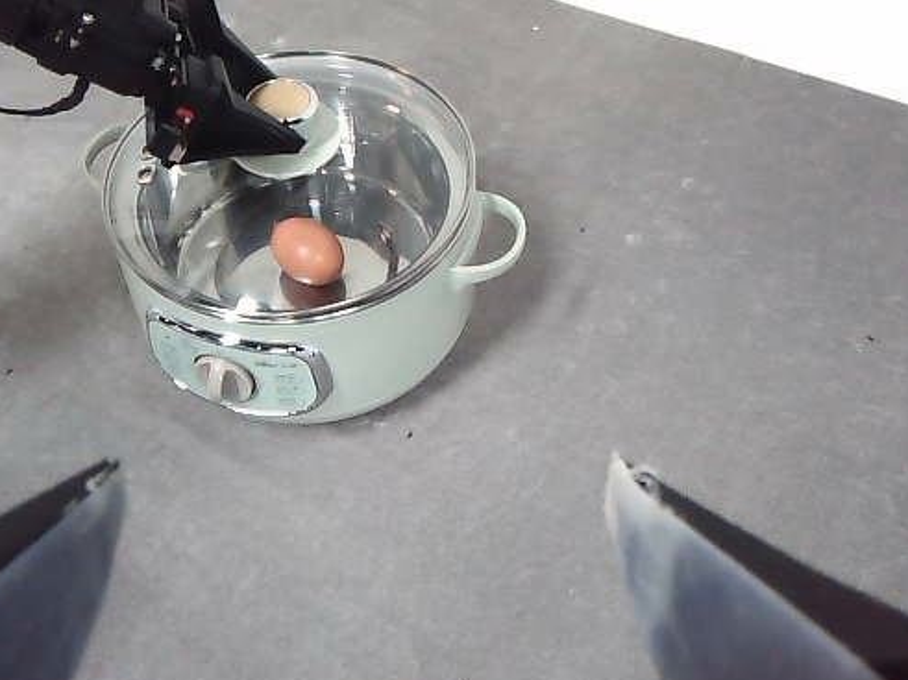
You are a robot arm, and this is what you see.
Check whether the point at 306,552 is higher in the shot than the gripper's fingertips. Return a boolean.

false

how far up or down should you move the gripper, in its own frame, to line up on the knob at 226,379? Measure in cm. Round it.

down: 14cm

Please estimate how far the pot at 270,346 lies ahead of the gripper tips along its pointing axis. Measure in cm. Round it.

33cm

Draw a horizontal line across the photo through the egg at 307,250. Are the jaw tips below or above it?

below

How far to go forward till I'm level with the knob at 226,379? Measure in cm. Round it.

34cm

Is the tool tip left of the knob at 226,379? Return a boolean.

false

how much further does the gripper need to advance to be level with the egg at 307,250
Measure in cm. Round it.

43cm

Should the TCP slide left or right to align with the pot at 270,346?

left

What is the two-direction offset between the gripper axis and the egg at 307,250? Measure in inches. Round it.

left: 2in, down: 3in

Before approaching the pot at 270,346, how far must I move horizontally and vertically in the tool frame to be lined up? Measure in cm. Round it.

left: 6cm, down: 12cm

